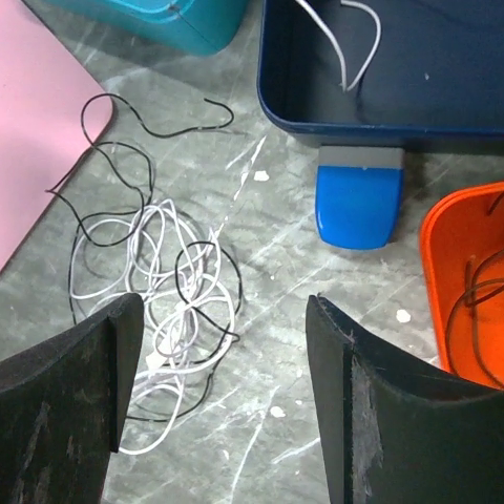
Of the left or right border of the picture, which does the blue eraser sit away from? -> left
Where should a highlight box go to cover the blue eraser, left or right? -> right
